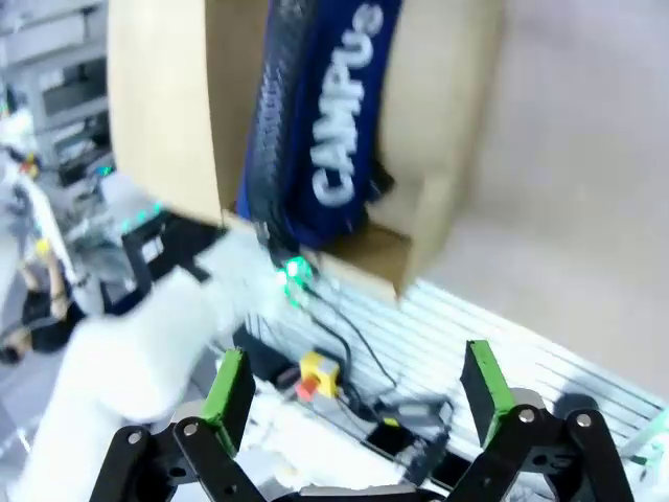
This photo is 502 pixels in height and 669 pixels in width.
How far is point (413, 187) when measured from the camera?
308 millimetres

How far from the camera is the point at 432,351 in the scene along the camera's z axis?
0.600m

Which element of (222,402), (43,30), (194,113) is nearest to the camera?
(222,402)

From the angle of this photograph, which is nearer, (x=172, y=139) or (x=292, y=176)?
(x=292, y=176)

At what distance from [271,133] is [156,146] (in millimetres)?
190

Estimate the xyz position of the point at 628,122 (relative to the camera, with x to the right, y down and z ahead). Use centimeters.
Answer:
(19.1, -8.8, 18.3)

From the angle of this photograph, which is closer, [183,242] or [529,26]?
[529,26]

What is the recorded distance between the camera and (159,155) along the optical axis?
1.114ft

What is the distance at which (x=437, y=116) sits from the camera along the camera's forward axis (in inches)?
10.43

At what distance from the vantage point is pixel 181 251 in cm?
194.7

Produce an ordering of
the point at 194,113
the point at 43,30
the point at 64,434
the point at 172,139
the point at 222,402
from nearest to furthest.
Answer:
the point at 222,402 < the point at 194,113 < the point at 172,139 < the point at 64,434 < the point at 43,30

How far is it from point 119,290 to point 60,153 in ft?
3.760

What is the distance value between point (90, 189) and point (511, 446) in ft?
7.703

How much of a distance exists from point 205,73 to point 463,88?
188mm

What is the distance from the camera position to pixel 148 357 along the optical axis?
0.402 m

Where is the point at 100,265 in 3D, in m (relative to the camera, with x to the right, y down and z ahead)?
(-1.478, 0.038, 2.094)

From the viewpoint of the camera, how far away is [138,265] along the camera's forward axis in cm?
190.4

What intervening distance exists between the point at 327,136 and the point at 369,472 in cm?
73.0

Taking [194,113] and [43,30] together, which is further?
[43,30]

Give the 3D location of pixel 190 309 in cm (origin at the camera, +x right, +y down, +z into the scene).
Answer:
(-19.0, 6.6, 47.5)

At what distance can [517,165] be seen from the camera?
0.247 meters

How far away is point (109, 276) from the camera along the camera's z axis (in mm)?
2147

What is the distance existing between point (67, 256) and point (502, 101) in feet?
7.293
